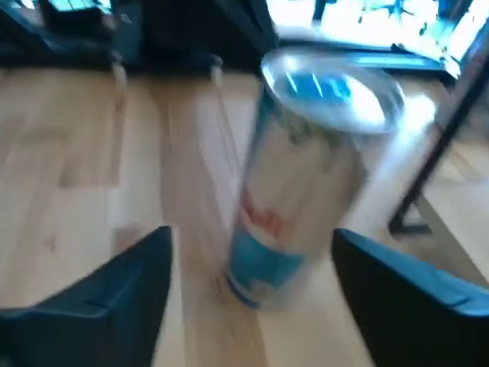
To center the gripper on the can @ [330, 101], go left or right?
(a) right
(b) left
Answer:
a
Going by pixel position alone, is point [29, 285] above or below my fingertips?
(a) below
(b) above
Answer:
a
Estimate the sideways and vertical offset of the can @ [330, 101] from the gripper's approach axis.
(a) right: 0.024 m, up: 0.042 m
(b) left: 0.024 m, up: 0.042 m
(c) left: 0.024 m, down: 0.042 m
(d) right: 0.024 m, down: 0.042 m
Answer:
a
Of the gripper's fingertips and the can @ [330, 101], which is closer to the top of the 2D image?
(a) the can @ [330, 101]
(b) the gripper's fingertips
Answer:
a
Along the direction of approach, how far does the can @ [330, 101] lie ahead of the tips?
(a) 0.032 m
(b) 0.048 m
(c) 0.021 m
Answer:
c
